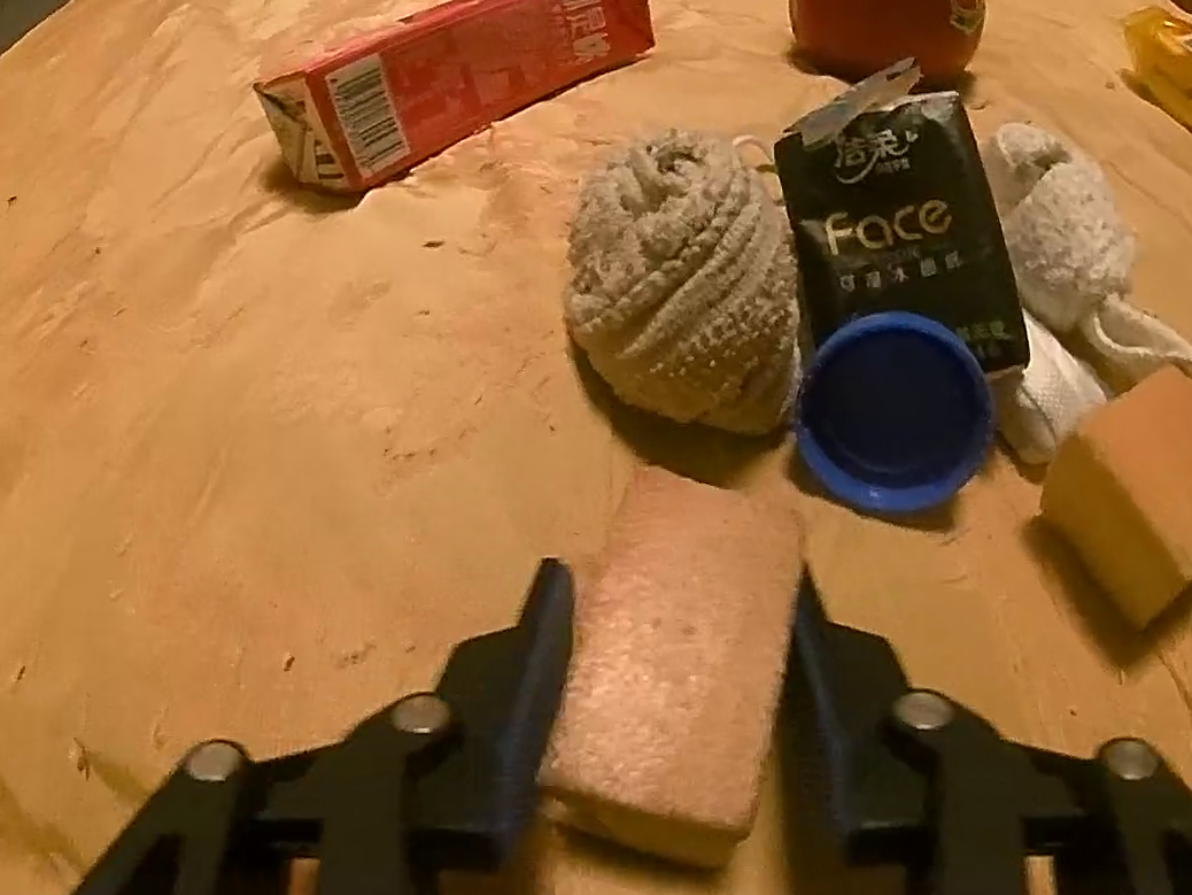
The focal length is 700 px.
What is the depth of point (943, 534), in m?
0.129
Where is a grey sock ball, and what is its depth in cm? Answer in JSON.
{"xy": [682, 295], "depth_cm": 12.0}
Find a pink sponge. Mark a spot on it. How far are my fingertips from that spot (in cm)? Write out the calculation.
Where the fingertips would meet: pixel (673, 599), depth: about 13.1 cm
Pink sponge: pixel (682, 642), depth: about 9.5 cm
Forward = object depth - fingertip depth = 9.5 - 13.1 = -3.6 cm
Right of the fingertips: about 0.1 cm
Down from the fingertips: about -0.3 cm
Total distance = sqrt(forward^2 + right^2 + down^2) = sqrt((-3.6)^2 + 0.1^2 + (-0.3)^2) = 3.6 cm
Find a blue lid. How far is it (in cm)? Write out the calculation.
Pixel: (890, 410)
Opposite edges: (853, 509), (935, 322)
Size in the image = sqrt((935 - 853)^2 + (509 - 322)^2) = 204 px
Real size: about 3.9 cm
Depth = focal length * real size / size in the image = 700 * 3.9 / 204 = 13.4 cm
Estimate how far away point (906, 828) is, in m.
0.064
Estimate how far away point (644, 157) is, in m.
0.127
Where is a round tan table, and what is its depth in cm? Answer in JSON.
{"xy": [94, 402], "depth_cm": 12.9}
